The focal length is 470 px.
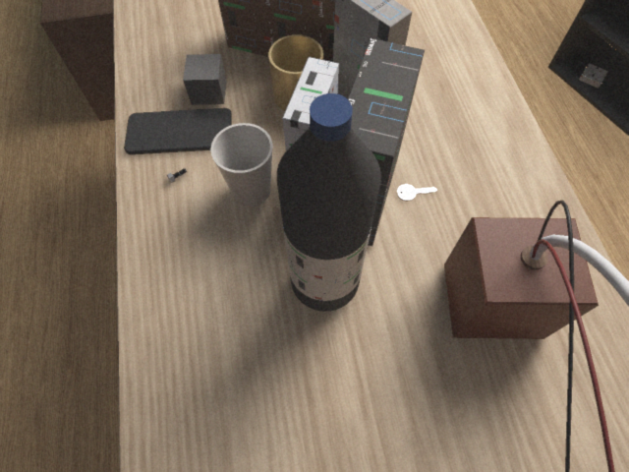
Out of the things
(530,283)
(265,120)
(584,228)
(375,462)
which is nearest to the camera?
(530,283)

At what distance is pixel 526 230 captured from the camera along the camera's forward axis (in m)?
0.491

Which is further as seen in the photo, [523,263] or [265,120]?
[265,120]

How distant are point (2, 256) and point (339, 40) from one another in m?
1.494

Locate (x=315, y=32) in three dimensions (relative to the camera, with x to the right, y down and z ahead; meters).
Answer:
(0.002, -0.305, 0.710)

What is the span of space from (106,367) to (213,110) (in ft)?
3.405

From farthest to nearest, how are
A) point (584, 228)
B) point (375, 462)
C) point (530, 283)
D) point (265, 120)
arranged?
point (265, 120), point (584, 228), point (375, 462), point (530, 283)

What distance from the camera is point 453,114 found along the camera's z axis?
2.384ft

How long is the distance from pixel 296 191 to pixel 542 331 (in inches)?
13.77

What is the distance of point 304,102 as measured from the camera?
0.522 metres

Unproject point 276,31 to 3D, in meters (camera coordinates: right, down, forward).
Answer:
(-0.059, -0.316, 0.733)

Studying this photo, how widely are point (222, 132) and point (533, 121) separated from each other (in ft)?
1.535

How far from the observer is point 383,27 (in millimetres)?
561

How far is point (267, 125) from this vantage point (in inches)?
28.32

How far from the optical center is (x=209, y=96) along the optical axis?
724 millimetres

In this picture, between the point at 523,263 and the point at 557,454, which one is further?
the point at 557,454

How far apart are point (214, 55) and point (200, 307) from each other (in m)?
0.383

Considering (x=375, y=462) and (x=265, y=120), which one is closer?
(x=375, y=462)

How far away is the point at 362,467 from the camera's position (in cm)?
50.5

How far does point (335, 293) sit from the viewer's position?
0.531 meters

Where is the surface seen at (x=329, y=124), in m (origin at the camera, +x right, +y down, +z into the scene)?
(0.010, -0.076, 0.322)

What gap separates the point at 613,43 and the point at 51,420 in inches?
87.60

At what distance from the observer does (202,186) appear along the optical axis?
670 millimetres
